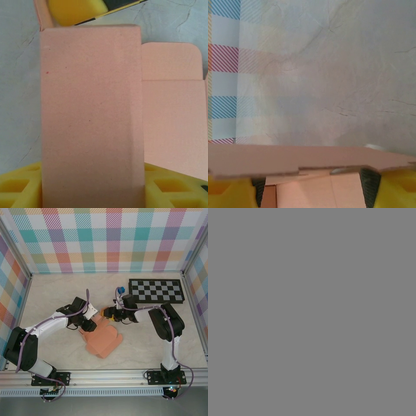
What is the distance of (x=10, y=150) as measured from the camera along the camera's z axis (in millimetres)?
148

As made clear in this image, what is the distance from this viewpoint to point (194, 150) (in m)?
0.185

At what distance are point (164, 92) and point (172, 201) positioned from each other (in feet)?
0.445

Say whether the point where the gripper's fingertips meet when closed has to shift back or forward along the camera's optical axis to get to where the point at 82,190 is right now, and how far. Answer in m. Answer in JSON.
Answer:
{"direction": "back", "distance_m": 0.034}

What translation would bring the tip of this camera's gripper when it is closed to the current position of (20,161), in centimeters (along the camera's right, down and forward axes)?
(-7.0, 1.7, 5.8)

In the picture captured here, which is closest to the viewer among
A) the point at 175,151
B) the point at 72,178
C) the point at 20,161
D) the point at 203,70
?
the point at 72,178

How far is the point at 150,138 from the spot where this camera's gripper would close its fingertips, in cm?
9.9

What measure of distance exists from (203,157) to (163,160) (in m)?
0.045

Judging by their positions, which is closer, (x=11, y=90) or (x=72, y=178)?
(x=72, y=178)

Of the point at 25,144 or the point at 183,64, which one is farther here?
the point at 183,64

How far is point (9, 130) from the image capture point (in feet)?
0.488

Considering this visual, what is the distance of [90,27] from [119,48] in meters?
0.013

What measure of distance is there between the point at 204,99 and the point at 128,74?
163mm

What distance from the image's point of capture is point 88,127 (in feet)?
0.194

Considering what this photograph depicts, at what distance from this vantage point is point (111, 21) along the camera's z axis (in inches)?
6.99

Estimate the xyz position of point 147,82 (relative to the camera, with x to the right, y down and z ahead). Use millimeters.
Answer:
(44, -21, 176)

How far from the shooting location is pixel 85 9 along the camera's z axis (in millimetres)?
81

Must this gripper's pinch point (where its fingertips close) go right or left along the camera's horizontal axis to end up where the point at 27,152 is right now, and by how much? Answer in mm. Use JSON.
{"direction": "left", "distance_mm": 64}

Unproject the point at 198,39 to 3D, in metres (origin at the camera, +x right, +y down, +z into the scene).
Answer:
(0.107, -0.073, 0.202)

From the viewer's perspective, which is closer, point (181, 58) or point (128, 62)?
point (128, 62)

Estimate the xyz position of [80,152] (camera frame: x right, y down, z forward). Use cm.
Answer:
(-0.8, 1.7, 5.9)

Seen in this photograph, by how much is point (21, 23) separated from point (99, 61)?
5.42 inches

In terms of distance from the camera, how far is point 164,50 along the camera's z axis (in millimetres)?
181

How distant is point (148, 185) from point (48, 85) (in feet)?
0.170

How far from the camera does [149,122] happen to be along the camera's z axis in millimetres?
176

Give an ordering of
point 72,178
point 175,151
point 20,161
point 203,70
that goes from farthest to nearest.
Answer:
1. point 203,70
2. point 175,151
3. point 20,161
4. point 72,178

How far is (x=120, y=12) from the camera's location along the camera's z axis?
18.0 centimetres
